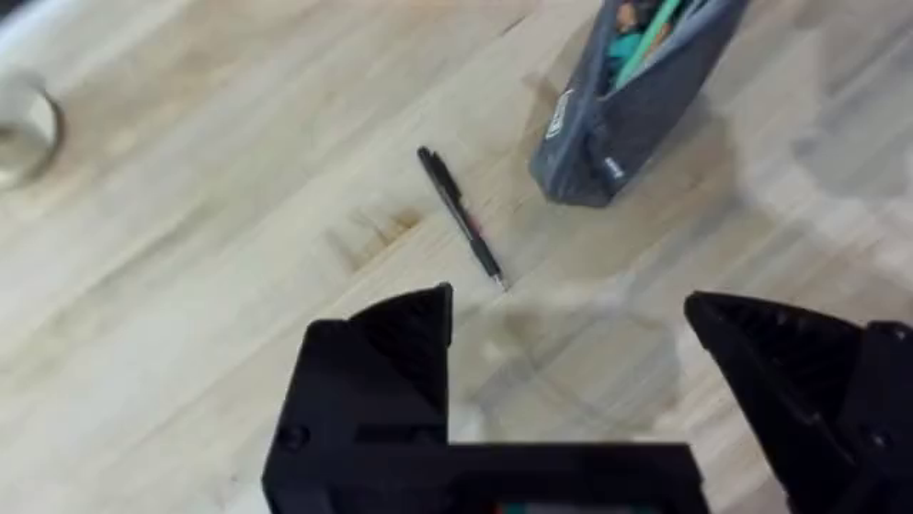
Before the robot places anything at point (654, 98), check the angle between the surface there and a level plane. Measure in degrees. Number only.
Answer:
64
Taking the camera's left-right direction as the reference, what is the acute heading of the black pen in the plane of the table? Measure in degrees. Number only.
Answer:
61
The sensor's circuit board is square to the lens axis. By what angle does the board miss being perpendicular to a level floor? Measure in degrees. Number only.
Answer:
79
